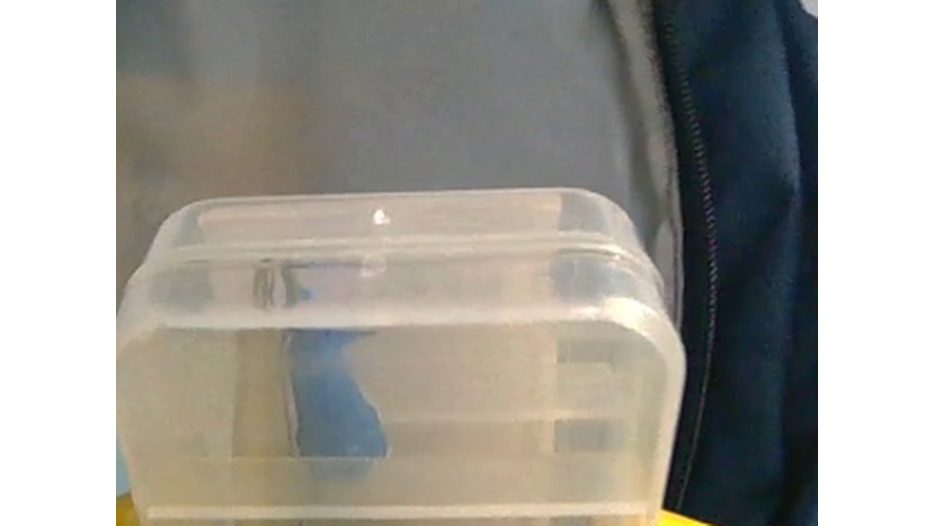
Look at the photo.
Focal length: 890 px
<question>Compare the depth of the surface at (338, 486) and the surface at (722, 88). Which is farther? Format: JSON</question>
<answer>{"value": "surface at (722, 88)"}</answer>
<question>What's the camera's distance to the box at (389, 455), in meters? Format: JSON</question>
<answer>{"value_m": 0.065}</answer>
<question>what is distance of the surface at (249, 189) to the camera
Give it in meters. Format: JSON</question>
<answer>{"value_m": 0.261}</answer>
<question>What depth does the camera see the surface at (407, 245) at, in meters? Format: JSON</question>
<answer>{"value_m": 0.065}</answer>
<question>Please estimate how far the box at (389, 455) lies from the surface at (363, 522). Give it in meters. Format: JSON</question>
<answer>{"value_m": 0.007}</answer>
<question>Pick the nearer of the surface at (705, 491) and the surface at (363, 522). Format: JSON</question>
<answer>{"value": "surface at (363, 522)"}</answer>
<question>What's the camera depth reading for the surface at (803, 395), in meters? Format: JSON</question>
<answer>{"value_m": 0.173}</answer>
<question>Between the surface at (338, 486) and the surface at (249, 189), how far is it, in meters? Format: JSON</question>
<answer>{"value_m": 0.207}</answer>
